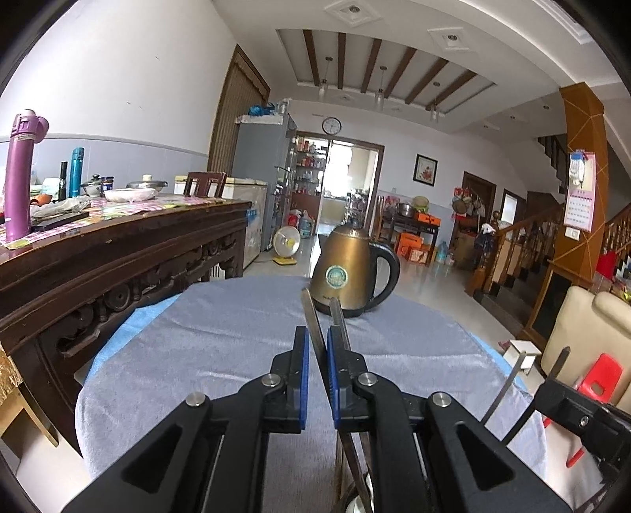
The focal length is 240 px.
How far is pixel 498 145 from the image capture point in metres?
3.622

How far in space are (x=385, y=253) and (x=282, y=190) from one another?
120.06 inches

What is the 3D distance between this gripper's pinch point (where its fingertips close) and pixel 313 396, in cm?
24.6

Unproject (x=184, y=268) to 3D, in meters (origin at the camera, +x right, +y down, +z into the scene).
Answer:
(-0.350, -0.007, 0.585)

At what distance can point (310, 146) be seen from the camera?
4.312m

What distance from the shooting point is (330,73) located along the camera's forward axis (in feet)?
8.942

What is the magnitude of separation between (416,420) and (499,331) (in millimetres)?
2672

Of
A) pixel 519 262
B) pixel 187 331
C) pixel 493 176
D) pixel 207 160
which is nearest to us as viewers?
pixel 187 331

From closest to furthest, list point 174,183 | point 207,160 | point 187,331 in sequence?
1. point 187,331
2. point 174,183
3. point 207,160

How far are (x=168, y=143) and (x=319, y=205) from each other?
338.2cm

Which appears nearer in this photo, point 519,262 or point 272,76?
point 519,262

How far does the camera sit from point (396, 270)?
55.9 cm

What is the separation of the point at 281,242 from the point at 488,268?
269.9 cm

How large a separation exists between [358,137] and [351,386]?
4.869 meters

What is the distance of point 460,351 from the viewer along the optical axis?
0.479 metres

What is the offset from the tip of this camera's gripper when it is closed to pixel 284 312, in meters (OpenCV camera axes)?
(-0.070, 0.061, 0.415)

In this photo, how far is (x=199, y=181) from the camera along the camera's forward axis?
1.345 meters

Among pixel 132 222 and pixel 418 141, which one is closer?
pixel 132 222

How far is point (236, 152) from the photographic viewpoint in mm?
2703

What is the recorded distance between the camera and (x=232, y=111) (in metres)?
2.353

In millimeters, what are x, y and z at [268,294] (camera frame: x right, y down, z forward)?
(-121, 61, 620)

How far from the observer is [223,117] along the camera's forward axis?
2.184 meters

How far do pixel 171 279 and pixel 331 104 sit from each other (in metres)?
4.707

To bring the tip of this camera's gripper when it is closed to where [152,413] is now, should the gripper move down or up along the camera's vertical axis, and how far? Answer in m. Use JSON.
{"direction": "down", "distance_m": 0.150}

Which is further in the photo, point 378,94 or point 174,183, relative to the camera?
point 378,94

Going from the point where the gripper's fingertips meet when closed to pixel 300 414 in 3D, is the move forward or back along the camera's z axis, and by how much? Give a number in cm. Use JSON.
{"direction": "back", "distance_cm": 6.4}

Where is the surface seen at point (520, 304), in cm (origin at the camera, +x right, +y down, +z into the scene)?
(233.3, 37.5, 198.3)
